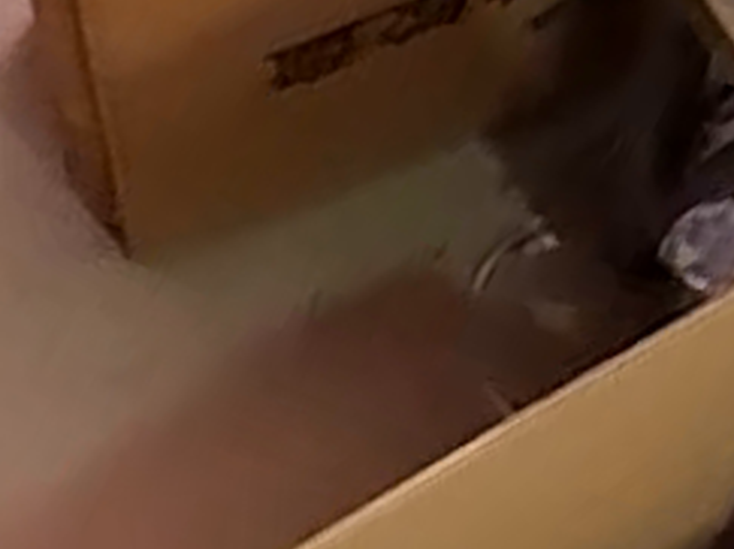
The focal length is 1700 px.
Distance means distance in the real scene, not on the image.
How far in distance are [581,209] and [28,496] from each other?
573 millimetres

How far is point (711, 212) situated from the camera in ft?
3.381

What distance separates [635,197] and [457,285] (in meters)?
0.204

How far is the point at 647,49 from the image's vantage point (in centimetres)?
118.6

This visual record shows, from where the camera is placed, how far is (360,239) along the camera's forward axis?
1452mm

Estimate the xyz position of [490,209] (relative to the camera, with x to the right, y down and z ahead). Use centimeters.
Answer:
(10.1, -5.3, 138.9)

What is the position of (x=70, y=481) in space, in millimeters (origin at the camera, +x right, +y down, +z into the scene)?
(-262, 185, 1556)

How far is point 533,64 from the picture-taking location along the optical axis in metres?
1.268

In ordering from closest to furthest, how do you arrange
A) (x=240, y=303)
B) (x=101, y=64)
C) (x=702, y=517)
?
(x=702, y=517) → (x=101, y=64) → (x=240, y=303)

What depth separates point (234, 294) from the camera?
1512 mm

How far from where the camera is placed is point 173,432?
60.61 inches

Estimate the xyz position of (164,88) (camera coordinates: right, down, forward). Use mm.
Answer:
(-123, -114, 1086)

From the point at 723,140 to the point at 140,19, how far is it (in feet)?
1.301

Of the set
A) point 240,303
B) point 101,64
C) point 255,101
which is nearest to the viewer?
point 101,64

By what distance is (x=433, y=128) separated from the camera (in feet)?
4.495

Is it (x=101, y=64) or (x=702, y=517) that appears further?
(x=101, y=64)

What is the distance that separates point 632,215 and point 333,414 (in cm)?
35.0

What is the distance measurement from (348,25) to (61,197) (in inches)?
19.16

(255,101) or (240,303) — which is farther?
(240,303)

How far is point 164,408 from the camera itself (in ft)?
5.051

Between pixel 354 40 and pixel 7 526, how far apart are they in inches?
25.03

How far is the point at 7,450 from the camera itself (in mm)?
1565
